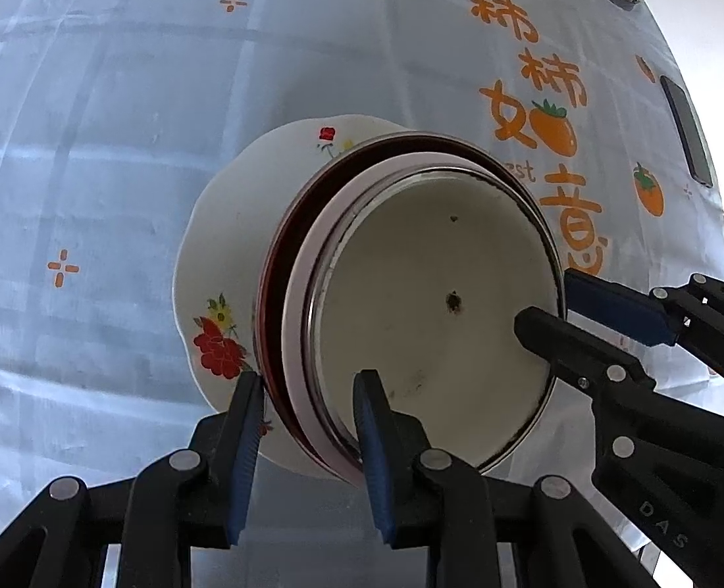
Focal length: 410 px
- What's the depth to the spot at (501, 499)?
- 3.0 in
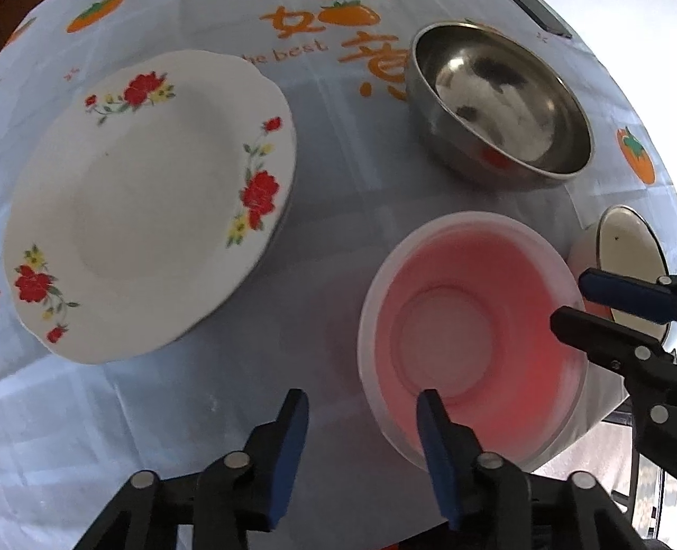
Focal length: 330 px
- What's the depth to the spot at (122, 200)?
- 6.3 in
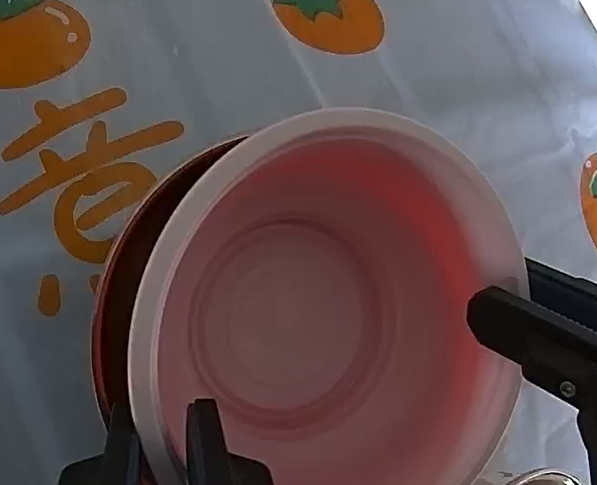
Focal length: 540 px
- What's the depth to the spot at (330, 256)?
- 6.8 in
